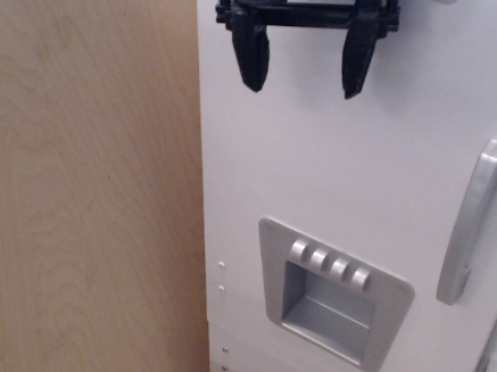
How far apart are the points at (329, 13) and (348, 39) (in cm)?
1.8
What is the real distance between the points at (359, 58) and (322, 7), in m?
0.035
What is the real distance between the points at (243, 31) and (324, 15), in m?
0.045
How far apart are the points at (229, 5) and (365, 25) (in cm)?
7.9
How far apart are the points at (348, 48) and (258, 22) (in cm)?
5.2
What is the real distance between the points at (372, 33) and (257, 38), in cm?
6.5
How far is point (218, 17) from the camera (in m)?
0.394
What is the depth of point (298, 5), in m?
0.383
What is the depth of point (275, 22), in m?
0.386
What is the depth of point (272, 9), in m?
0.382
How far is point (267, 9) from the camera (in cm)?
38.3
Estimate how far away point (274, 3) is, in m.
0.386
